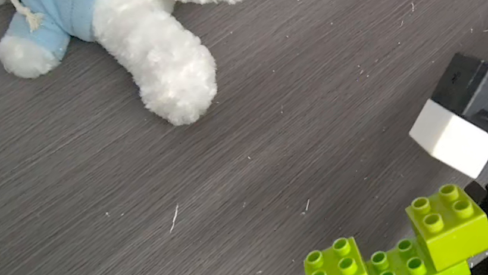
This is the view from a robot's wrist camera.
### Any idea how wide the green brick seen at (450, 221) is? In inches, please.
Roughly 1.3 in.

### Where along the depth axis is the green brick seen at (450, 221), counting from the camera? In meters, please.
It's roughly 0.190 m from the lens.

